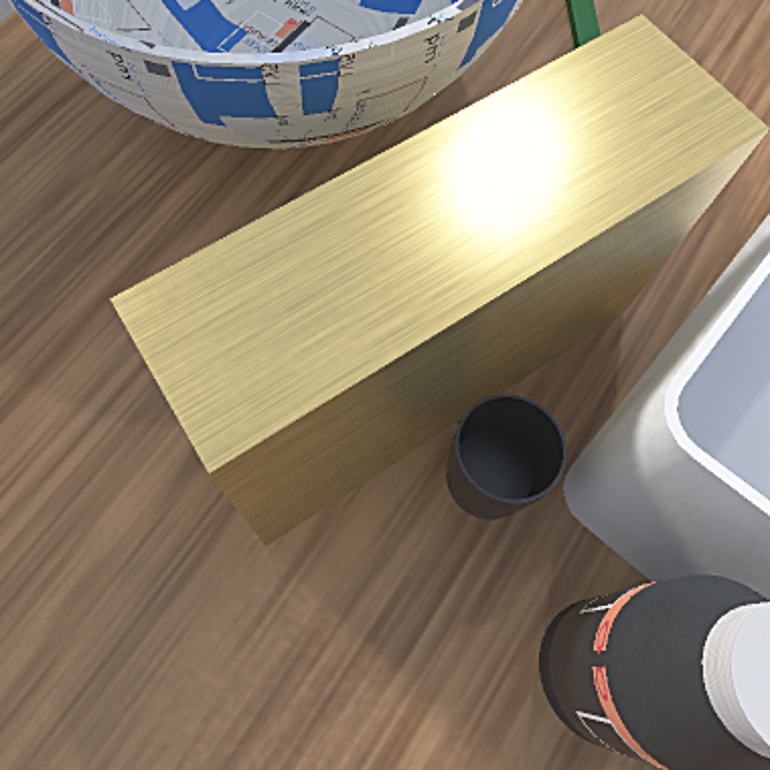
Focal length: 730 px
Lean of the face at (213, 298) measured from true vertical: 90 degrees
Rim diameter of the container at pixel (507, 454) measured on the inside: 3 centimetres
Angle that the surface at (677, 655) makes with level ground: 67 degrees
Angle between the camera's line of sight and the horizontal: 70 degrees
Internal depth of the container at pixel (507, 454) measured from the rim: 4 centimetres
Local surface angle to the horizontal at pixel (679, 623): 67 degrees
